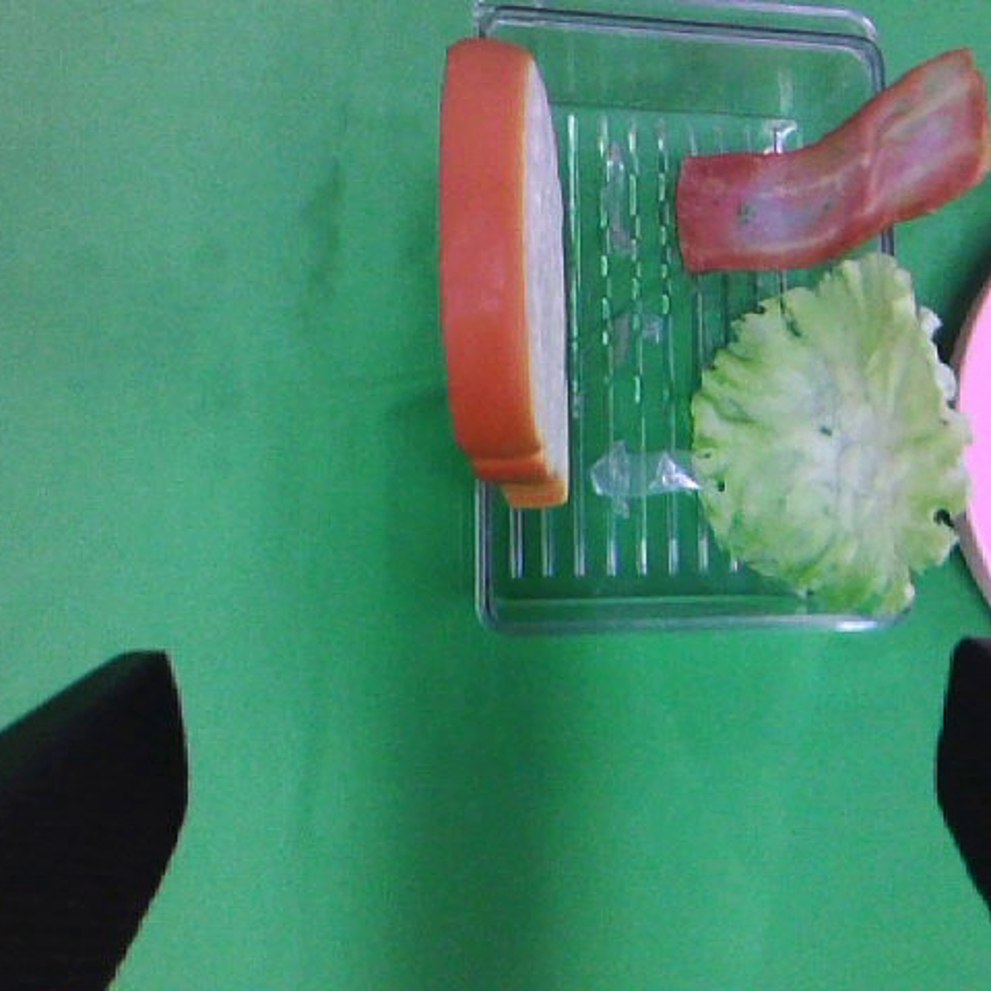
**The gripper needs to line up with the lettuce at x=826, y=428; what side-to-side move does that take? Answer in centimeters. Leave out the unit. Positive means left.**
-9.6

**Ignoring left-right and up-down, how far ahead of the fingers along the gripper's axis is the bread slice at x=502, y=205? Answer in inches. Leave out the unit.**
4.6

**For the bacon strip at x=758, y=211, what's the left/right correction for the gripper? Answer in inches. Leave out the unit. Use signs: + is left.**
-3.0

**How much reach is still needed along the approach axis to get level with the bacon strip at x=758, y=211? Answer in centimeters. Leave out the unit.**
27.4

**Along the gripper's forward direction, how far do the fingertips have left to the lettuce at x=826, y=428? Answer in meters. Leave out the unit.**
0.230

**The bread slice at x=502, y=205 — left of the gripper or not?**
yes

